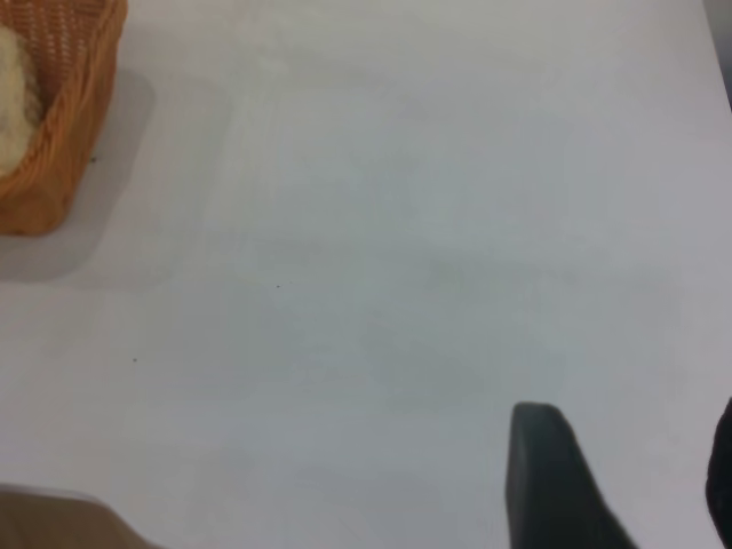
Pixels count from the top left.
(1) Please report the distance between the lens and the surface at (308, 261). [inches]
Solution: 19.7 in.
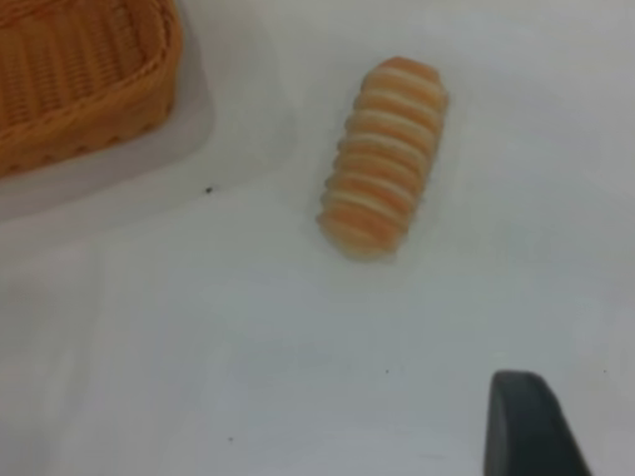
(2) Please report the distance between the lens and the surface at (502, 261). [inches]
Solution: 19.8 in.
